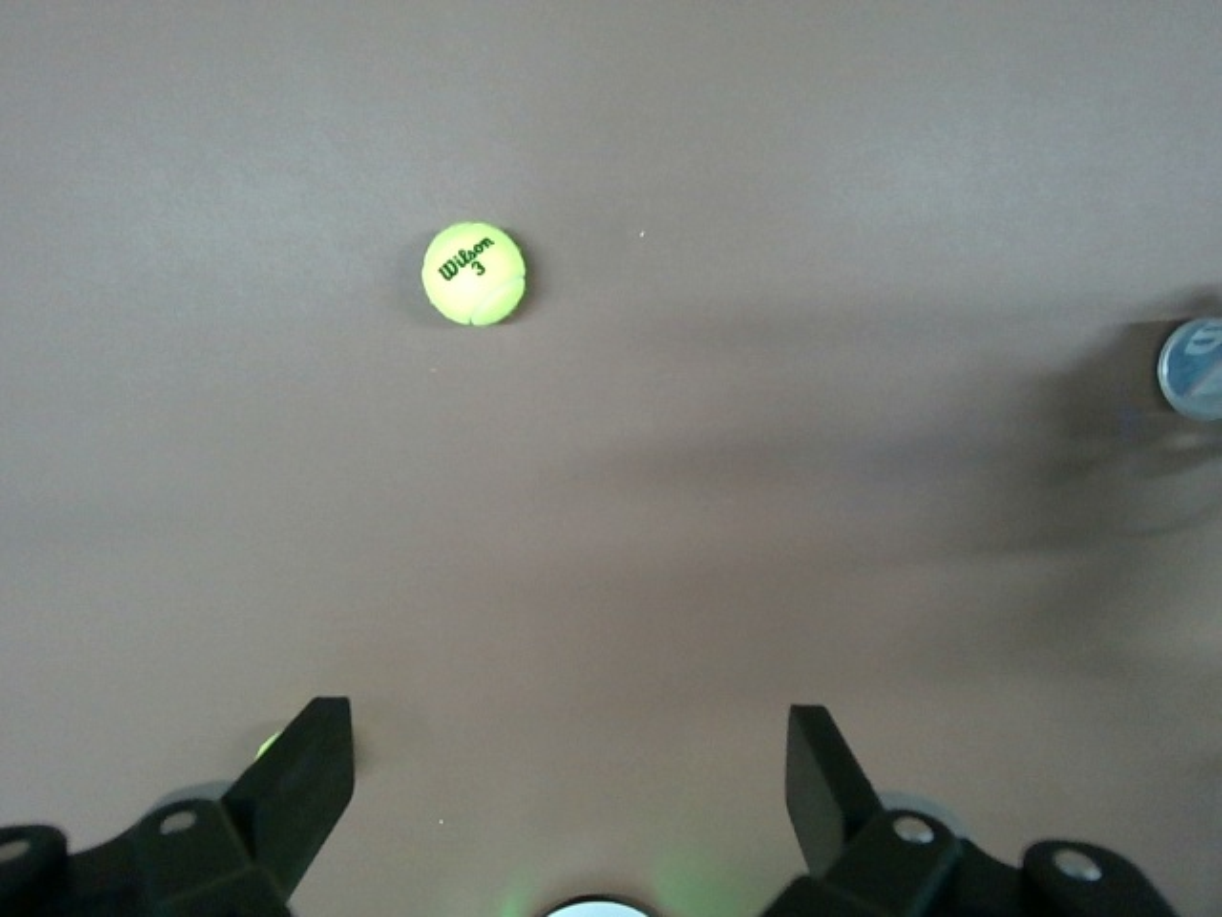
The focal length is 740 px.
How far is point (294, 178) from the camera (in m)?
0.507
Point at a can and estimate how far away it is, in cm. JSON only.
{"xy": [1190, 362], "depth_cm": 57.9}
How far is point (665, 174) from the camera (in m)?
0.527
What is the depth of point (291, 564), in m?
0.579
